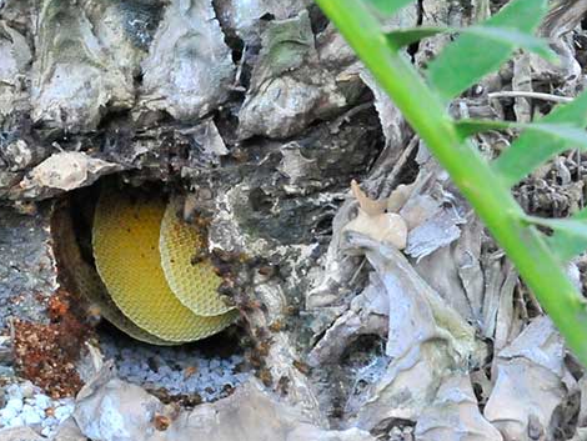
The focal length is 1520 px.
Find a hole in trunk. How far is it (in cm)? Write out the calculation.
Location: (147, 291)
Edge pixels: (80, 191), (217, 396)
Span in the image = √((217 − 80)² + (396 − 191)²) = 247 px
Real span ≈ 18.1 cm
Depth = focal length × real span ÷ span in the image = 1520 × 18.1 ÷ 247 = 111.4 cm
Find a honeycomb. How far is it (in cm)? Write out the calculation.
Location: (147, 272)
Edge pixels: (101, 190), (201, 337)
Span in the image = √((201 − 101)² + (337 − 190)²) = 178 px
Real span ≈ 13.1 cm
Depth = focal length × real span ÷ span in the image = 1520 × 13.1 ÷ 178 = 111.9 cm
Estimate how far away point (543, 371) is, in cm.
92.6
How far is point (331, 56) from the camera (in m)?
0.96
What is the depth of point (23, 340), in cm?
102.6
